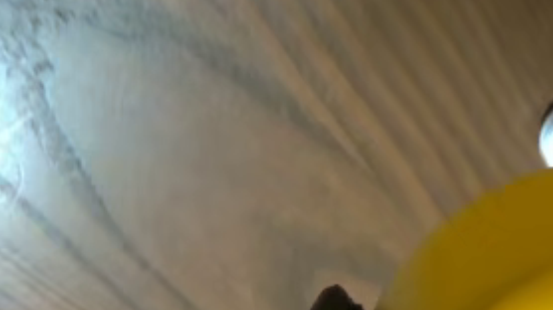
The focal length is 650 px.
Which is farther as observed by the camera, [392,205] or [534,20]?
[392,205]

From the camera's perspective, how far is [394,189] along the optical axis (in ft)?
0.684

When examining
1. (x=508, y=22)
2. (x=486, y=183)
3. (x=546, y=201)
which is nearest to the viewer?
(x=546, y=201)

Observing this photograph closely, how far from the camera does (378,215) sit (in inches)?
8.40

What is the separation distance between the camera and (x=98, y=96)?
185 millimetres

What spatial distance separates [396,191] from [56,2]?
0.113m

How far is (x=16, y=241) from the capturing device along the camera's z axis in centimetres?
20.7

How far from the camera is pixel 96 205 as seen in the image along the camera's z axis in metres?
0.203

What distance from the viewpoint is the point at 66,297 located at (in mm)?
219

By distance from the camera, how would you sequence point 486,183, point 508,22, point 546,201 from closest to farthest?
point 546,201 → point 508,22 → point 486,183

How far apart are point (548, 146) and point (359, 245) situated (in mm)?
70

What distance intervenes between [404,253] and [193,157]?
80 mm

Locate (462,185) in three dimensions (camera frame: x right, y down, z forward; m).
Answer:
(0.062, 0.010, 0.210)

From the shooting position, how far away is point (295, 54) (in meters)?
0.182

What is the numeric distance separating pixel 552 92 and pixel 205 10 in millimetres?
109

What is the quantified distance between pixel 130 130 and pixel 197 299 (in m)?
0.066

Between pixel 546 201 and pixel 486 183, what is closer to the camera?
pixel 546 201

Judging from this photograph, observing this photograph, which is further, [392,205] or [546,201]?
[392,205]

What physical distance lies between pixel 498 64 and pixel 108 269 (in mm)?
136

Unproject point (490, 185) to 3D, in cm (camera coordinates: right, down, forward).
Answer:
(7.2, 1.1, 21.1)

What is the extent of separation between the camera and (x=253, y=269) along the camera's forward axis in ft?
0.723

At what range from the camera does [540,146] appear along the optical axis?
8.04 inches

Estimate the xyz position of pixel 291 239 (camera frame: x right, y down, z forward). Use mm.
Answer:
(6, 27, 215)
